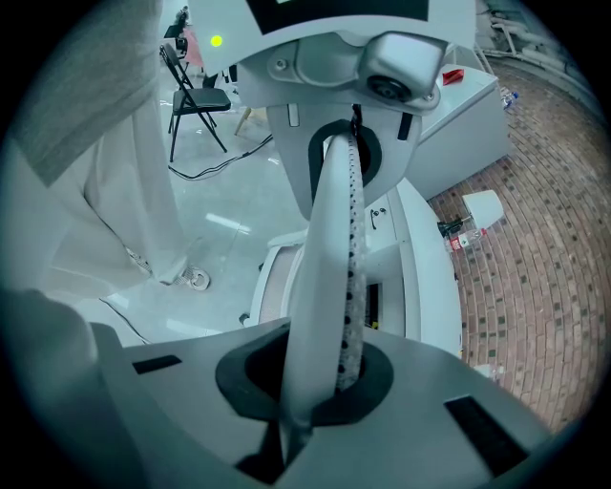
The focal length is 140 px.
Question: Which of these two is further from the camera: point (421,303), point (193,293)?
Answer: Point (193,293).

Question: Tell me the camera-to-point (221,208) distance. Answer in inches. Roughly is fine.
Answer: 33 inches.

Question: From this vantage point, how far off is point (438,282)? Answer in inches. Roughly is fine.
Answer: 16 inches.

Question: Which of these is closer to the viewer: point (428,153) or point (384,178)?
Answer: Point (384,178).

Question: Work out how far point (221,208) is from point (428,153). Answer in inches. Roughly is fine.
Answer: 53 inches.

